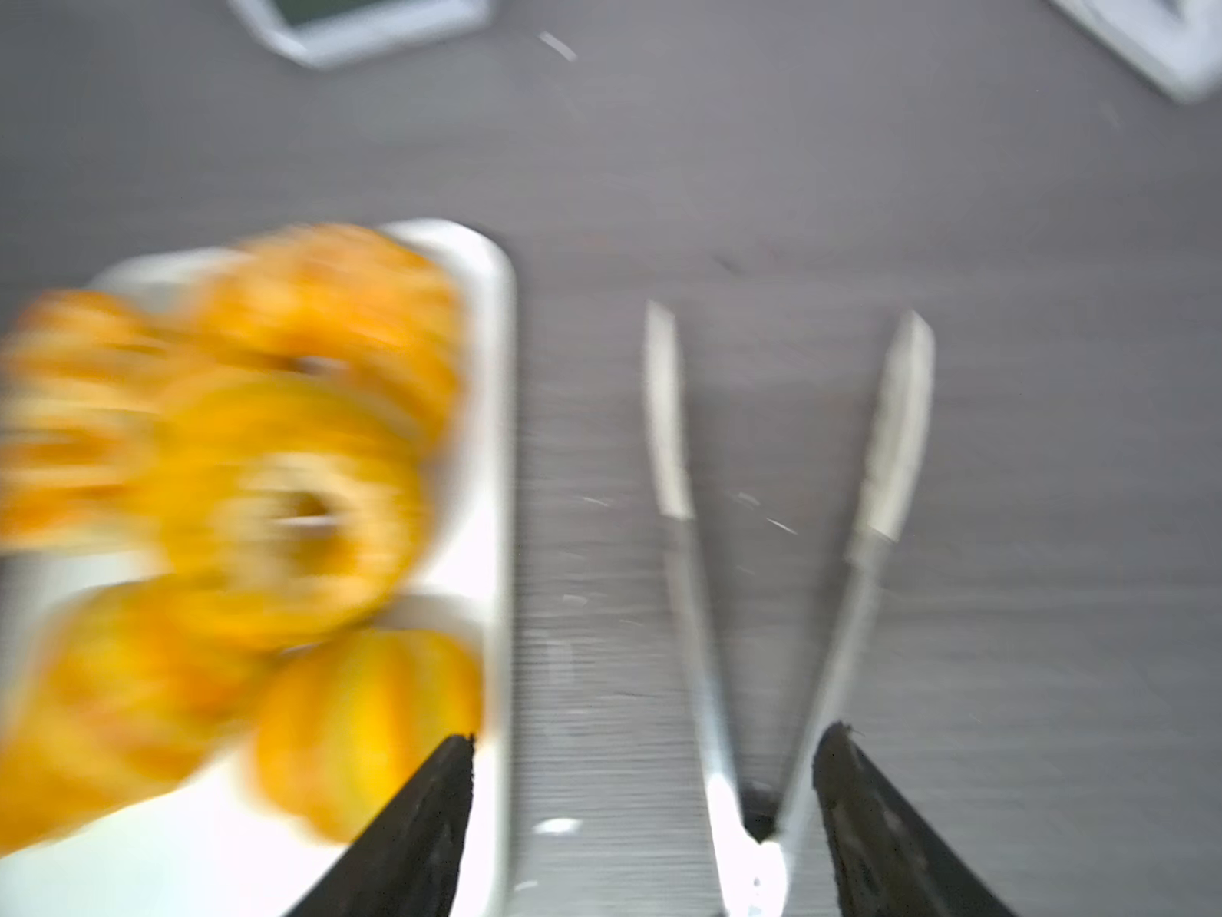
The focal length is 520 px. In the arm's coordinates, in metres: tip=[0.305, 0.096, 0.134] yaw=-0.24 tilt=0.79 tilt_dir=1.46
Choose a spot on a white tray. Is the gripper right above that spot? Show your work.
White tray: pixel (197, 855)
Going straight down, the gripper lands at: (682, 697)
Error right in the picture ≈ -0.198 m
Error up in the picture ≈ -0.056 m
Picture right, in the arm's axes = (cos(yaw), sin(yaw)) = (cos(-0.24), sin(-0.24)) = (0.971, -0.238)
Picture up, in the arm's axes = (-sin(yaw), cos(yaw)) = (0.238, 0.971)
Move = error right * picture right + error up * picture up = -0.198 * (0.971, -0.238) + (-0.056) * (0.238, 0.971) = (-0.206, -0.007) m
Goal = tip + move = (0.305, 0.096) + (-0.206, -0.007) = (0.099, 0.089) m
Length of the move = sqrt((-0.206)^2 + (-0.007)^2) = 0.206 m
Lined up (within 0.02 m)? 0.206 >= 0.02, so no
